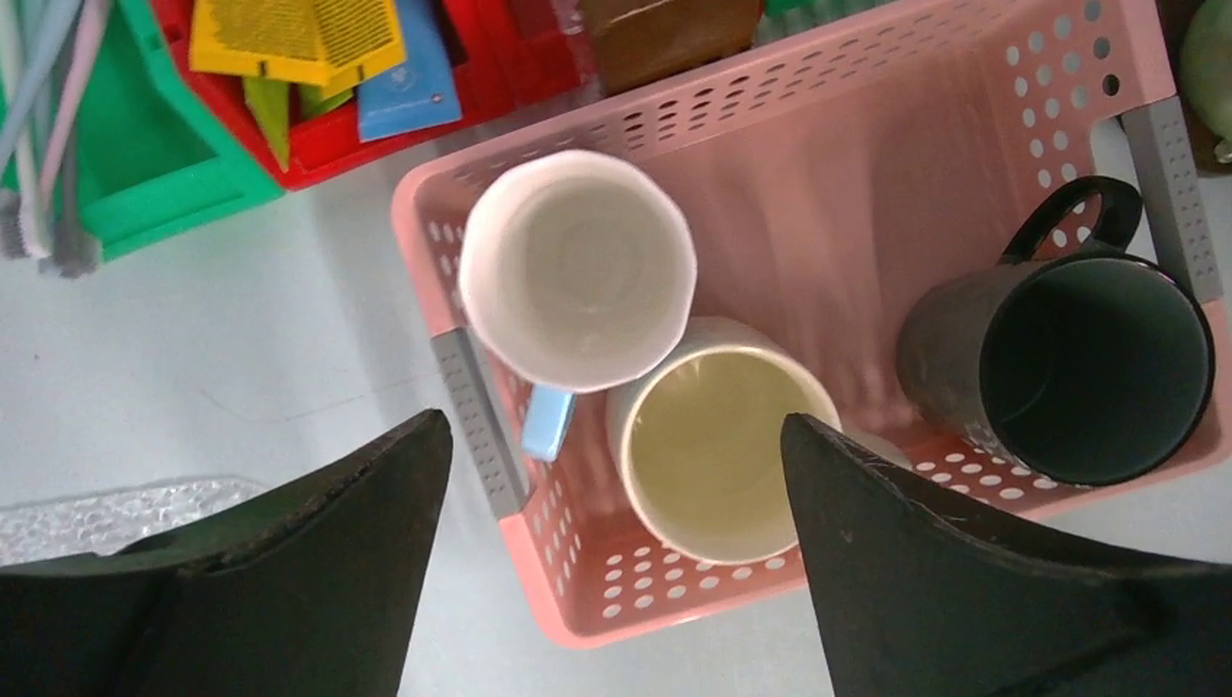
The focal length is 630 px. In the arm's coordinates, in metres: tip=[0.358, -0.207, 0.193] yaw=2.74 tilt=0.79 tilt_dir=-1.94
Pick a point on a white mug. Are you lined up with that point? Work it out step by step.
White mug: pixel (578, 257)
Going straight down, the gripper lands at: (623, 385)
Gap right in the picture ≈ -0.025 m
Gap up in the picture ≈ 0.050 m
Picture right, in the arm's axes = (cos(yaw), sin(yaw)) = (cos(2.74), sin(2.74)) = (-0.920, 0.391)
Picture up, in the arm's axes = (-sin(yaw), cos(yaw)) = (-0.391, -0.920)
Move = gap right * picture right + gap up * picture up = -0.025 * (-0.920, 0.391) + 0.050 * (-0.391, -0.920) = (0.003, -0.056) m
Target = tip + move = (0.358, -0.207) + (0.003, -0.056) = (0.361, -0.263) m
Length of the move = sqrt(0.003^2 + (-0.056)^2) = 0.056 m
Lined up (within 0.02 m)? 0.056 >= 0.02, so no
